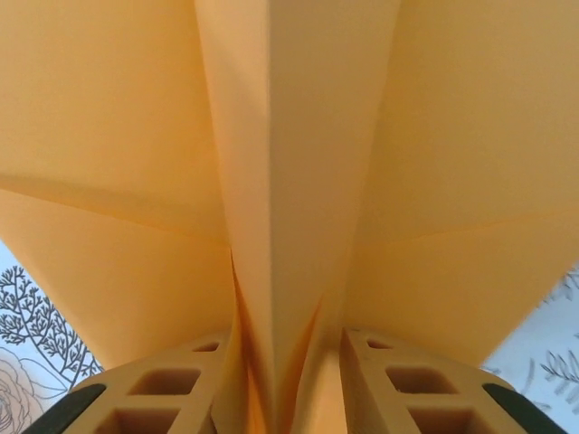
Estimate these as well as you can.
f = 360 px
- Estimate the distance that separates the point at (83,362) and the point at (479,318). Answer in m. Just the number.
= 0.110
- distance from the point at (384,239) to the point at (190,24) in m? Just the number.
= 0.066
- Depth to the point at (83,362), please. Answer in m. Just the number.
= 0.102
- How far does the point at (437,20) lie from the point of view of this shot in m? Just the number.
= 0.079
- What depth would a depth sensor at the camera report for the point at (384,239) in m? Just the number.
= 0.086
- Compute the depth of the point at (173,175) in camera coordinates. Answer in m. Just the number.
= 0.082
